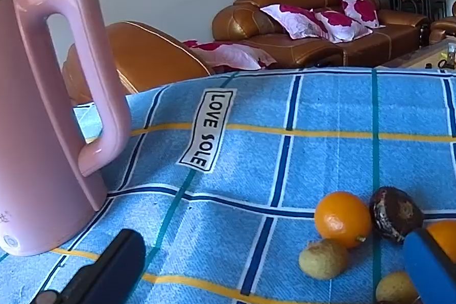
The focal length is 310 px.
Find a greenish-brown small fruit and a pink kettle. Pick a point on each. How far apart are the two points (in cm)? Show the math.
Greenish-brown small fruit: pixel (322, 260), depth ~ 16.9 cm
Pink kettle: pixel (27, 167), depth ~ 18.4 cm
Offset across the image ~ 22.1 cm
Depth offset = 18.4 - 16.9 = 1.5 cm
Straight-line distance = sqrt(offset across the image**2 + depth offset**2) = sqrt(22.1**2 + 1.5**2) = 22.2 cm
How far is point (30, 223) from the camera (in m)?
0.191
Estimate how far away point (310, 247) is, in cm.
17.7
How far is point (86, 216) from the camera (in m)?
0.235
